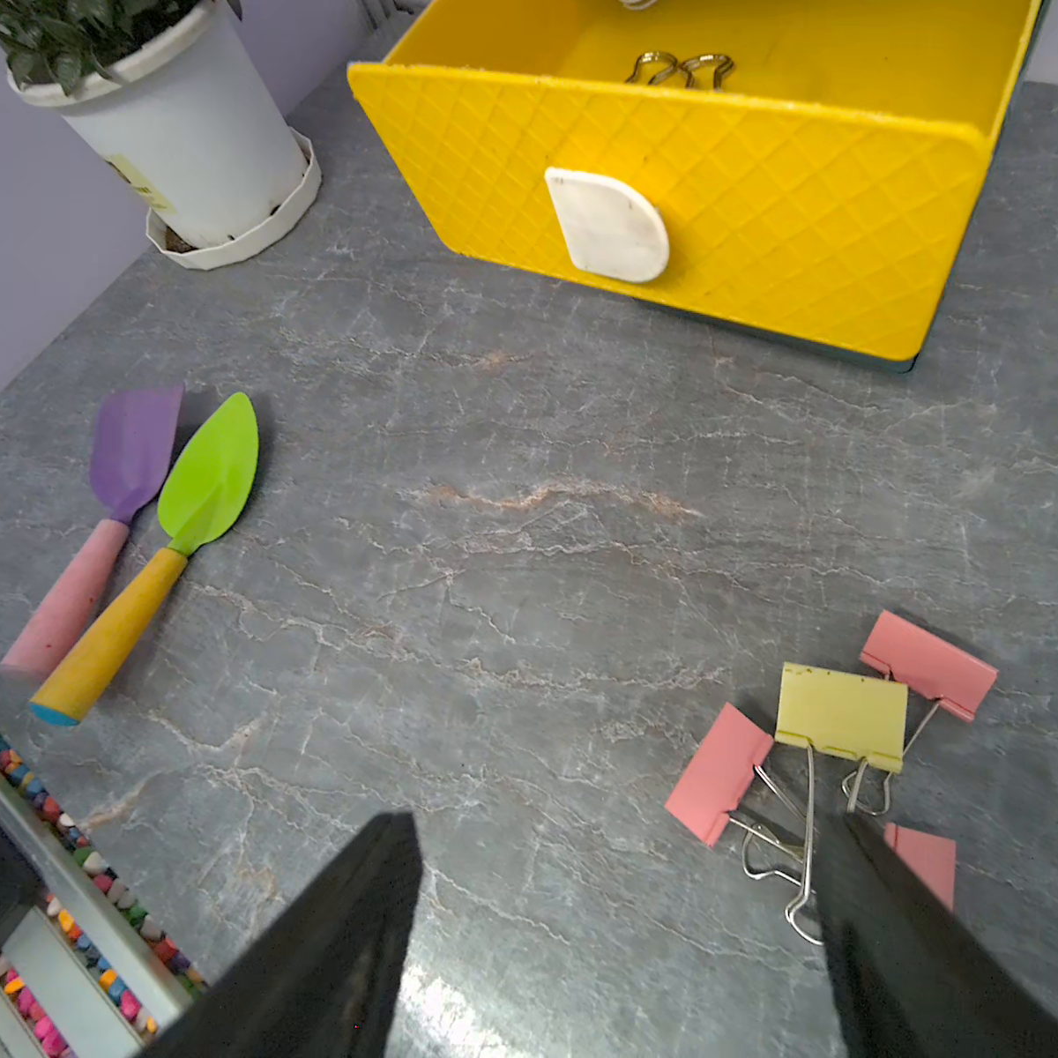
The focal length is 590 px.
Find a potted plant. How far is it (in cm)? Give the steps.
Pixel: (144, 71)
Edges: (86, 141), (242, 45)
Apparent span = sqrt((242 - 86)**2 + (141 - 45)**2) = 183 px
Real span ~ 13.4 cm
Distance = focal length * real span / apparent span = 590 * 13.4 / 183 = 43.2 cm
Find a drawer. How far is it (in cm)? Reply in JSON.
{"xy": [808, 178], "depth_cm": 14.5}
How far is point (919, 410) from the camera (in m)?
0.34
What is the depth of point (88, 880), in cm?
31.5
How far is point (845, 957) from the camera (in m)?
0.08
